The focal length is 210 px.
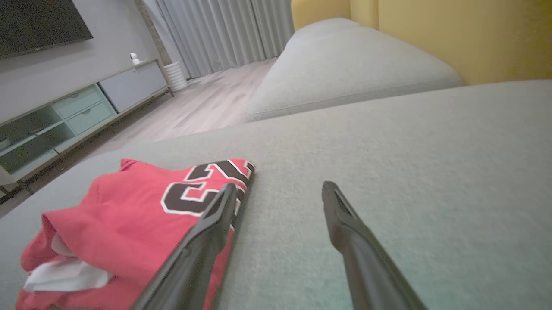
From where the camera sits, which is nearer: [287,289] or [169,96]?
[287,289]

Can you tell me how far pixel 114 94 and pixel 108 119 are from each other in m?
0.260

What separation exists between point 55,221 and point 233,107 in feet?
5.682

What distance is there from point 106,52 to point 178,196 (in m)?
3.104

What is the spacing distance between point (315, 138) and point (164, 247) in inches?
8.01

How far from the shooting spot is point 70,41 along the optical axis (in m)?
1.871

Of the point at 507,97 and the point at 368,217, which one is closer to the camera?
the point at 368,217

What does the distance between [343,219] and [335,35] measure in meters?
1.211

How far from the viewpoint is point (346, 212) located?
0.089 m

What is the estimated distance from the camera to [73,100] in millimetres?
1693

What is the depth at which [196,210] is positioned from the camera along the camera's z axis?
0.556 ft

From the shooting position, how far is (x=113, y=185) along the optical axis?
0.218 metres

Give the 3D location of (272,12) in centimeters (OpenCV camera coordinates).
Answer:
(-5.1, -229.3, 299.8)

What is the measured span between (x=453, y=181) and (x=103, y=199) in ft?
1.060

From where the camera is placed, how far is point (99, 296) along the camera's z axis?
16.4 cm

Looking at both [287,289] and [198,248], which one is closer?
[198,248]

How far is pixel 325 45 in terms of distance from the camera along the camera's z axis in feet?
2.902

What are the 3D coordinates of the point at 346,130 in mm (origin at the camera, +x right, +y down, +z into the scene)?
(91, -54, 274)

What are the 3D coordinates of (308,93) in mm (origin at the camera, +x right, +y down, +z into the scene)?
(81, -201, 540)

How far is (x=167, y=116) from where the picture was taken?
6.893 ft

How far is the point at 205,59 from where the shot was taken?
11.495 ft

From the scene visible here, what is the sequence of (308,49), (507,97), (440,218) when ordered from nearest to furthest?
(440,218) < (507,97) < (308,49)

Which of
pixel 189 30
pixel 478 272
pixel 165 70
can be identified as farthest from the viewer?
pixel 189 30
